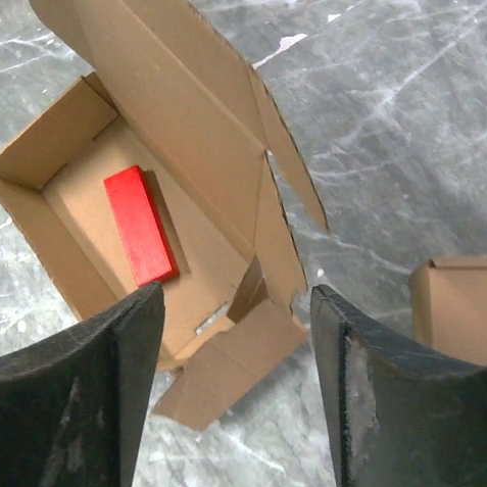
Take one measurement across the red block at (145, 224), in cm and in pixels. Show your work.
Actual span ≈ 3.0 cm
Edges: (120, 233), (160, 220)
Span in pixels = √((160 - 120)² + (233 - 220)²) = 42 px
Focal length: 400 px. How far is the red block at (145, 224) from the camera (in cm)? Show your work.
Distance = focal length × actual span / span in pixels = 400 × 3.0 / 42 = 28.6 cm
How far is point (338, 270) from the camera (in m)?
0.26
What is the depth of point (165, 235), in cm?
29.0
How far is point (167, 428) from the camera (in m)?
0.26
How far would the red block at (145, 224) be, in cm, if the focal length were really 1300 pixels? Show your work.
Distance = focal length × actual span / span in pixels = 1300 × 3.0 / 42 = 92.9 cm
